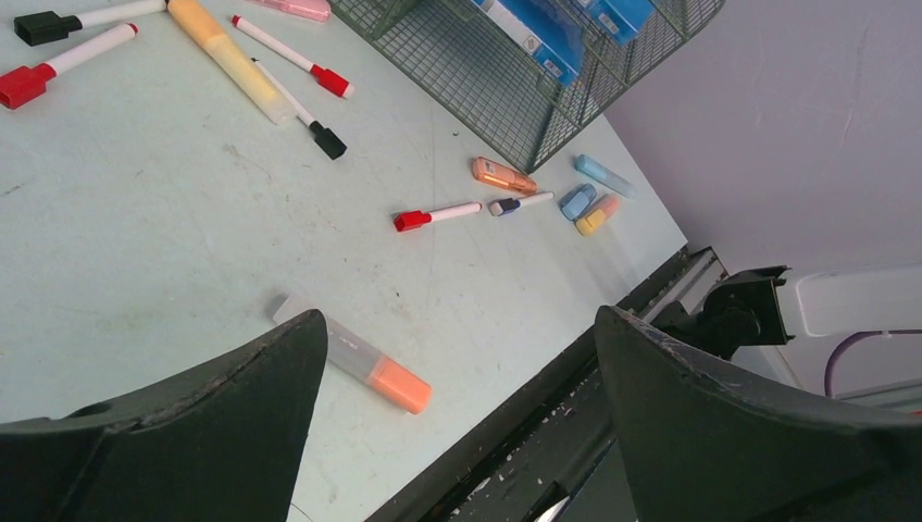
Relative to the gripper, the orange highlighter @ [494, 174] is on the right.
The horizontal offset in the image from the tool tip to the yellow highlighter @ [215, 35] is 188 millimetres to the left.
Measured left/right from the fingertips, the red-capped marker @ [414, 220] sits 39 millimetres to the left.
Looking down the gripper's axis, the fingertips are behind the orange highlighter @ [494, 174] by 304 millimetres.
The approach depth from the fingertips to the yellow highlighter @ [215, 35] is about 281 millimetres.
